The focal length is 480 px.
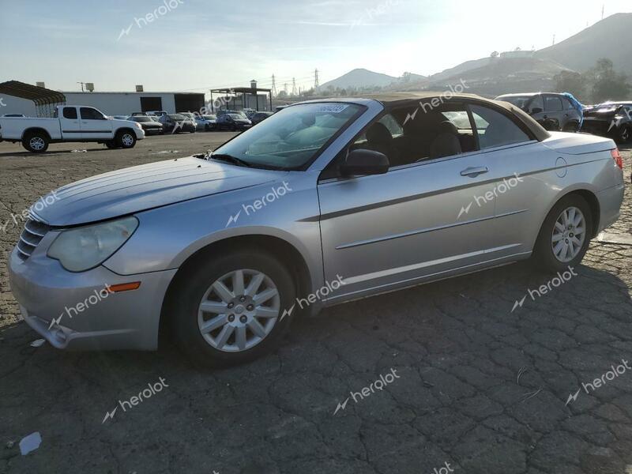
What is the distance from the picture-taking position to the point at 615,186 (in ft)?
14.6

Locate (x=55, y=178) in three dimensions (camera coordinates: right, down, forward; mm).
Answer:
(-5750, -1300, 10711)

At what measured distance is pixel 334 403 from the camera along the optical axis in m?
2.62

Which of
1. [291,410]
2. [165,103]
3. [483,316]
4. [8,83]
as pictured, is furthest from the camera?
[165,103]

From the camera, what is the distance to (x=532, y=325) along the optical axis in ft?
11.5

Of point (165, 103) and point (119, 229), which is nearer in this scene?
point (119, 229)

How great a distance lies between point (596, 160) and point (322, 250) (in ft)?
9.32

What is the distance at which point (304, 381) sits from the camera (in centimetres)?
284

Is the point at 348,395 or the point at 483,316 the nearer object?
the point at 348,395

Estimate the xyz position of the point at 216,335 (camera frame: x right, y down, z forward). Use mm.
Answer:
(-600, 590, 2910)

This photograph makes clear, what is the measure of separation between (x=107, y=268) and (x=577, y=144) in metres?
3.89

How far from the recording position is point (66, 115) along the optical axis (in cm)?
1881

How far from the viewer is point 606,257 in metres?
4.90

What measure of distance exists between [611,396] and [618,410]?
5.0 inches

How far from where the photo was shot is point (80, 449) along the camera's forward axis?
90.0 inches

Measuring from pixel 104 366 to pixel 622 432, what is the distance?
9.44ft

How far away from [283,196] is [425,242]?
3.69ft

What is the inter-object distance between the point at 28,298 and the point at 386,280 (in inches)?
86.6

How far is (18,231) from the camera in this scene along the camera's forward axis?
599 centimetres

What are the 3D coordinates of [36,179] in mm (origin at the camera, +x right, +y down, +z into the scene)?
(-6070, -1245, 10539)

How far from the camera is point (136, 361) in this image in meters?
3.07

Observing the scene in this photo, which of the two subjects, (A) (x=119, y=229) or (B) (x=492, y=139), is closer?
(A) (x=119, y=229)

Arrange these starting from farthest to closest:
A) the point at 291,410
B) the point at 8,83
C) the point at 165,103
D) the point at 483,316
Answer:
the point at 165,103 > the point at 8,83 > the point at 483,316 > the point at 291,410
